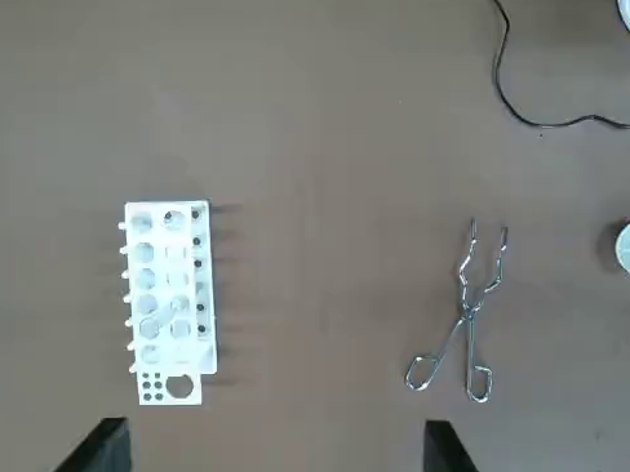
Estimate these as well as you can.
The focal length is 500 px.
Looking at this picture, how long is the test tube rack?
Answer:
221 millimetres
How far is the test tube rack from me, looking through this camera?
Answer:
540 millimetres
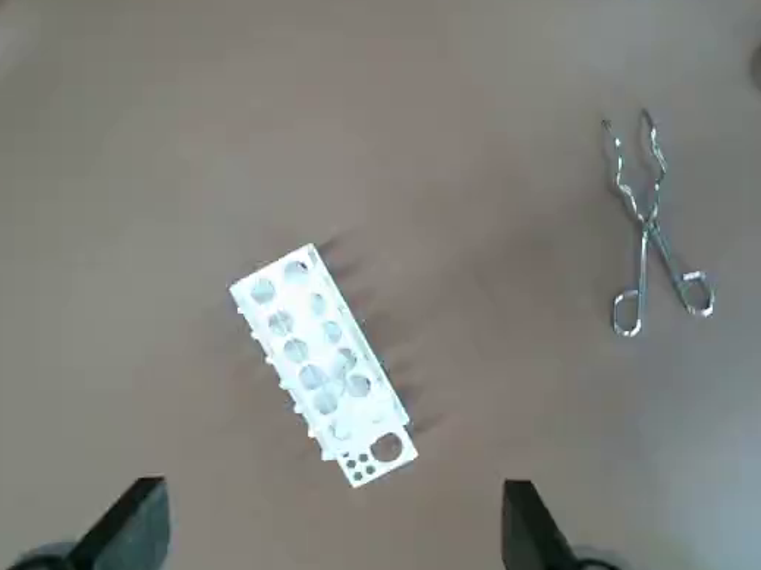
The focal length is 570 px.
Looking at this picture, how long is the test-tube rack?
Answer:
219 millimetres
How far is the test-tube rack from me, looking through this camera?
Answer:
522 millimetres
